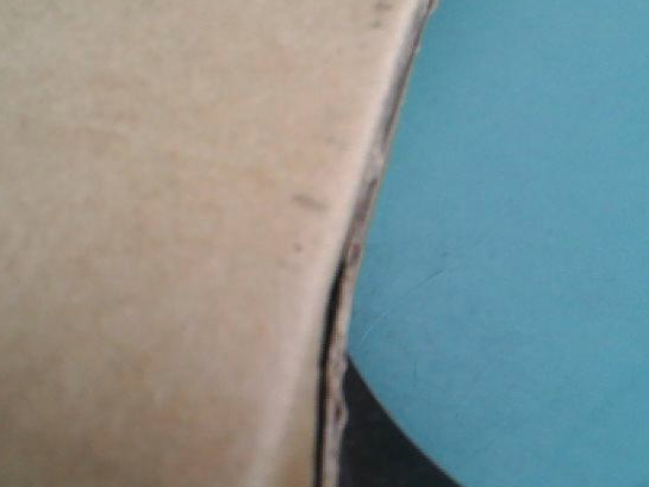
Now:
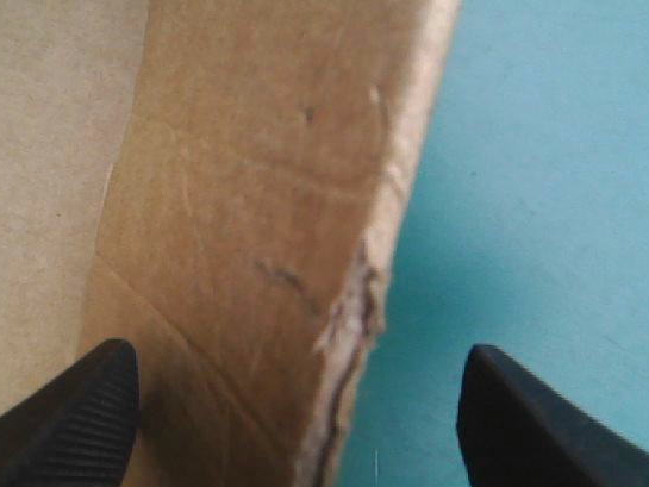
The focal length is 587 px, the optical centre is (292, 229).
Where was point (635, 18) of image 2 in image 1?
[577, 104]
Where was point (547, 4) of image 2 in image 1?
[526, 93]
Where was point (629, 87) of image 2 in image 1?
[577, 140]
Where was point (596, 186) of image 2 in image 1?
[563, 193]
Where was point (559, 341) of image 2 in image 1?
[547, 288]
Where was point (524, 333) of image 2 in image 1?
[525, 282]
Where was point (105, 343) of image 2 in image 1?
on the gripper
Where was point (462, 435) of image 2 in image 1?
on the gripper
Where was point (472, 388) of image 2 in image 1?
on the gripper
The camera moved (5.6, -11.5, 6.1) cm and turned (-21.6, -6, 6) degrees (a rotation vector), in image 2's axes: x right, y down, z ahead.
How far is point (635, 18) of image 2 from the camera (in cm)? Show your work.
Same point in image 1: (577, 104)
Lens distortion: small
Without the rotation = (577, 104) rotated by (21.6, 6, -6) degrees = (692, -224)
Parallax in y = -224 - 18 = -242 px
Pixels from centre = -224 - 229 = -453 px
Depth = (focal length * move down - pixels from centre * move ahead) / parallax = (587 * (-11.5) - (-453) * 6.1) / (-242) = (-6750.5 - (-2763.3)) / (-242) = -3987.2 / (-242) = 16.5 cm
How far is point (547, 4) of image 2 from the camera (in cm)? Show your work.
Same point in image 1: (526, 93)
Lens distortion: small
Without the rotation = (526, 93) rotated by (21.6, 6, -6) degrees = (624, -230)
Parallax in y = -230 - 4 = -234 px
Pixels from centre = -230 - 229 = -459 px
Depth = (focal length * move down - pixels from centre * move ahead) / parallax = (587 * (-11.5) - (-459) * 6.1) / (-234) = (-6750.5 - (-2799.9)) / (-234) = -3950.6 / (-234) = 16.9 cm
